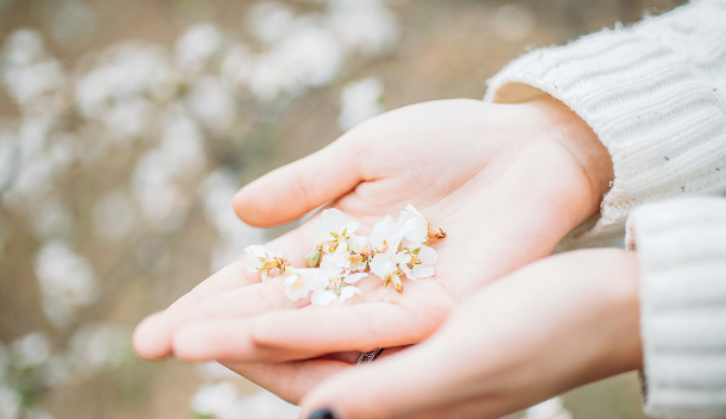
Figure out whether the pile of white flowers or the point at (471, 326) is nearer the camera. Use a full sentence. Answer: For the point at (471, 326) versus the pile of white flowers, closer to the camera is the point at (471, 326).
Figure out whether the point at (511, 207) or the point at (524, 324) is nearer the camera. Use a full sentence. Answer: For the point at (524, 324) versus the point at (511, 207), closer to the camera is the point at (524, 324).
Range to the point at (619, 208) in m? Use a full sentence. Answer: The point at (619, 208) sits 0.178 meters from the camera.
